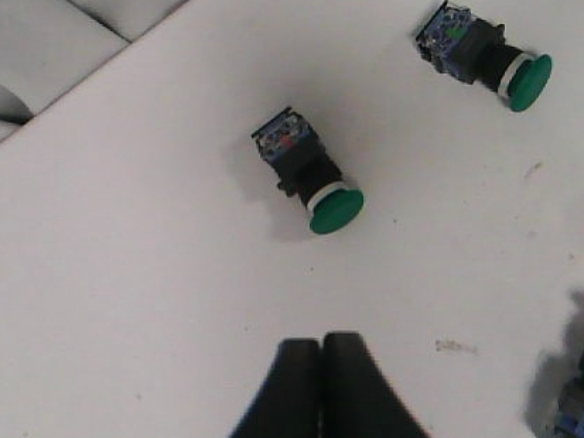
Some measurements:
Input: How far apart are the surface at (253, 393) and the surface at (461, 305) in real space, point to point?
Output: 13.5 cm.
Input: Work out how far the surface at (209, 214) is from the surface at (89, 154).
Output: 10.1 cm.
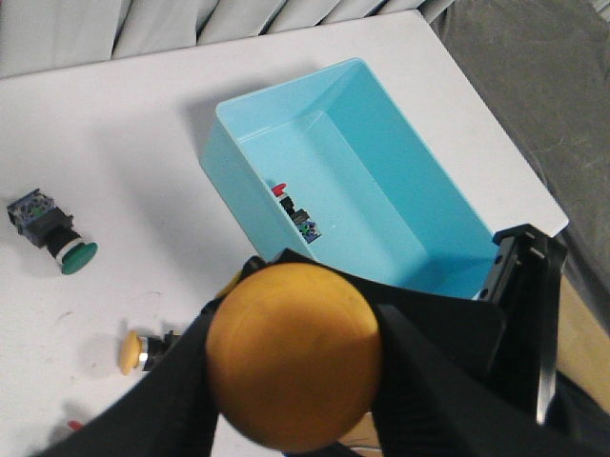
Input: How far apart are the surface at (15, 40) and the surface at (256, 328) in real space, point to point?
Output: 45.6 cm.
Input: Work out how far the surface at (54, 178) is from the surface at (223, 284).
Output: 20.0 cm.
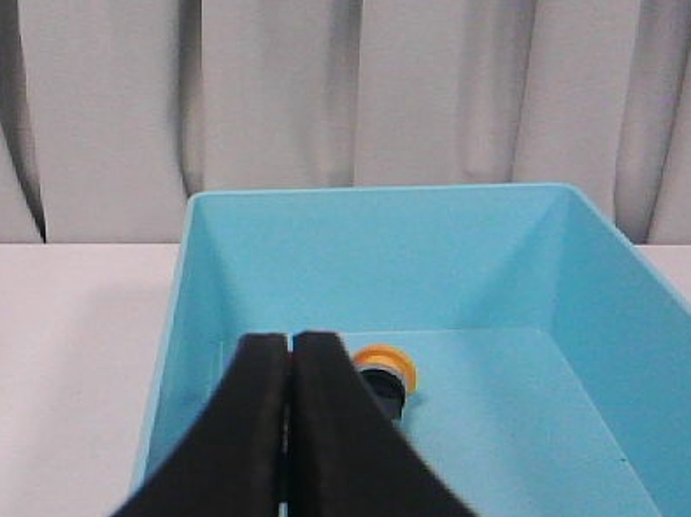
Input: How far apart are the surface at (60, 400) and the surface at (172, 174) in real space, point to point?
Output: 21.6 cm.
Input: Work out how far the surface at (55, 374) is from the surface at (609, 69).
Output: 42.7 cm.
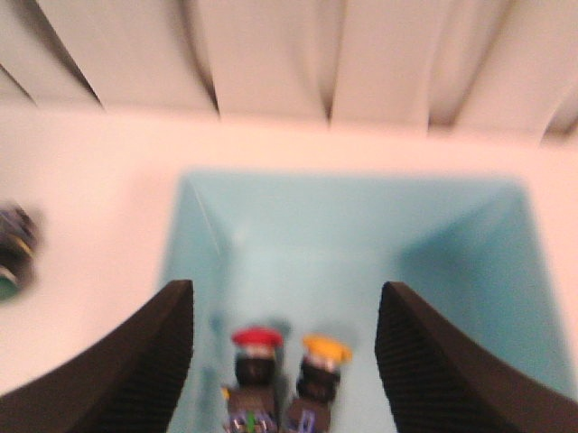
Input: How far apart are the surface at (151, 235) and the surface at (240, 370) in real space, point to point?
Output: 15.9 cm.
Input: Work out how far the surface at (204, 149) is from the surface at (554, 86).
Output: 32.0 cm.
